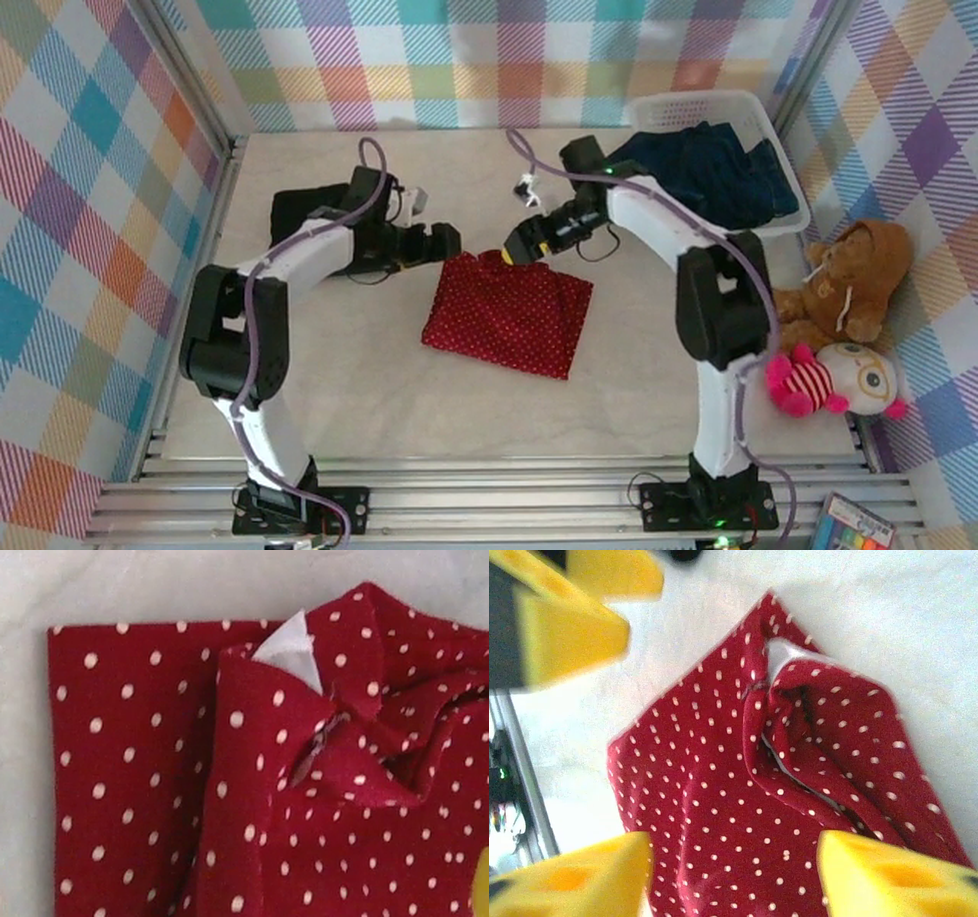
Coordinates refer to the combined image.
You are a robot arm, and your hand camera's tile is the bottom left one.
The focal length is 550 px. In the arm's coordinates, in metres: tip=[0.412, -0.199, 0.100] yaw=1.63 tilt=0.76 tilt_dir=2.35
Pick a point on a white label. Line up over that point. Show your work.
White label: at (288, 639)
Going straight down, the gripper lands at: (88, 806)
Gap right in the picture ≈ 0.051 m
Gap up in the picture ≈ 0.045 m
Picture right, in the arm's axes = (cos(yaw), sin(yaw)) = (cos(1.63), sin(1.63)) = (-0.059, 0.998)
Picture up, in the arm's axes = (-sin(yaw), cos(yaw)) = (-0.998, -0.059)
Move = gap right * picture right + gap up * picture up = 0.051 * (-0.059, 0.998) + 0.045 * (-0.998, -0.059) = (-0.048, 0.048) m
New position = tip + move = (0.412, -0.199) + (-0.048, 0.048) = (0.364, -0.151) m
Length of the move = sqrt((-0.048)^2 + 0.048^2) = 0.068 m
Lined up to begin with (within 0.02 m)? 0.068 >= 0.02, so no
